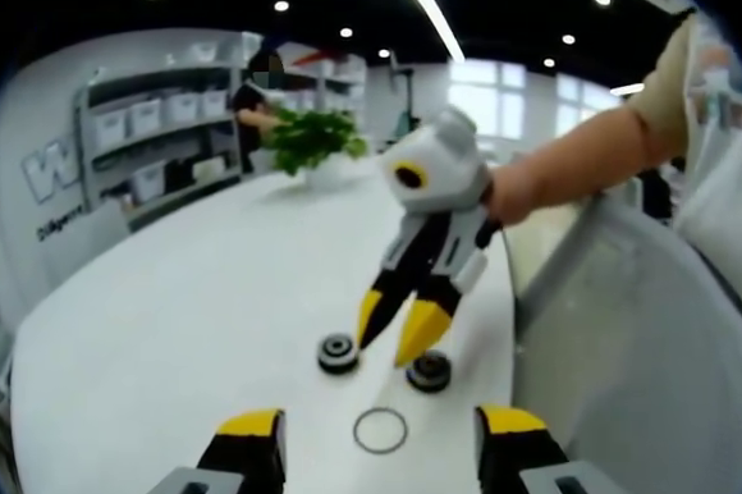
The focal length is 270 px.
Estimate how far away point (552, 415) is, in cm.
20.7
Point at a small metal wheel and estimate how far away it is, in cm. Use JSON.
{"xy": [337, 357], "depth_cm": 25.0}
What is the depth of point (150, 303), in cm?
35.5
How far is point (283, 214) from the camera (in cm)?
67.7
